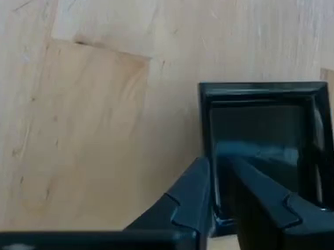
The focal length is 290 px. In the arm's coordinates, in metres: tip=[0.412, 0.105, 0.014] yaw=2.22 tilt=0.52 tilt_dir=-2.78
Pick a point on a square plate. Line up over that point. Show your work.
Square plate: at (270, 139)
Going straight down, the gripper lands at: (213, 170)
Offset right in the picture: about 0.023 m
Offset up in the picture: about 0.014 m
Picture right, in the arm's axes = (cos(yaw), sin(yaw)) = (cos(2.22), sin(2.22)) = (-0.605, 0.797)
Picture up, in the arm's axes = (-sin(yaw), cos(yaw)) = (-0.797, -0.605)
Move = offset right * picture right + offset up * picture up = 0.023 * (-0.605, 0.797) + 0.014 * (-0.797, -0.605) = (-0.025, 0.010) m
Target = tip + move = (0.412, 0.105) + (-0.025, 0.010) = (0.387, 0.115) m
Length of the move = sqrt((-0.025)^2 + 0.010^2) = 0.027 m
Lined up to begin with (within 0.02 m)? 0.027 >= 0.02, so no
